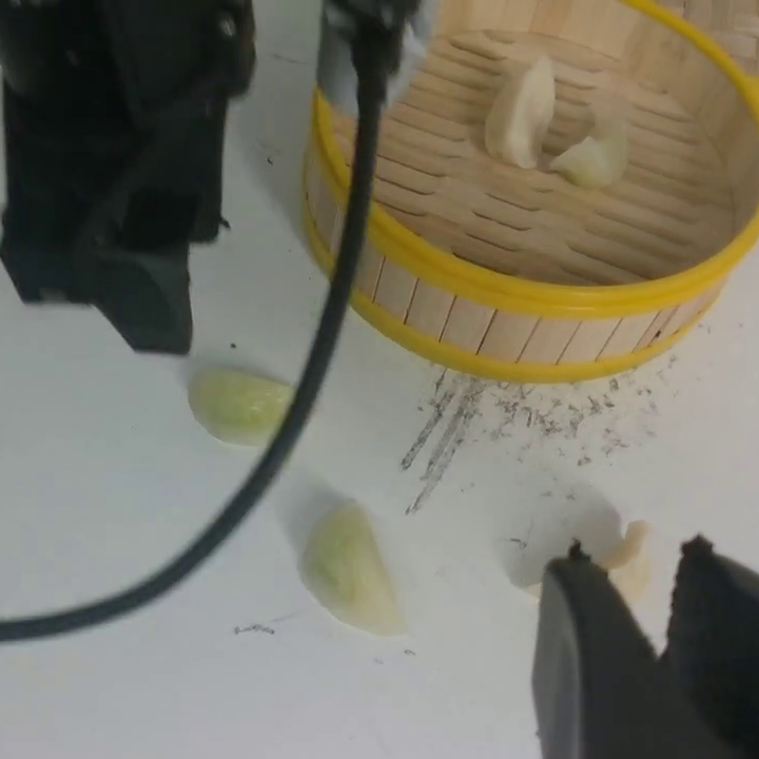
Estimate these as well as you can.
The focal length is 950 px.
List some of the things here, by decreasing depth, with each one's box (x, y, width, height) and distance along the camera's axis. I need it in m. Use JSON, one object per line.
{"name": "pale green vegetable piece", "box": [550, 117, 78, 72], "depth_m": 0.479}
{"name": "pale green vegetable piece", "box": [189, 369, 103, 77], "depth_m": 0.429}
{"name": "pale green vegetable piece", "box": [301, 503, 106, 134], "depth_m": 0.385}

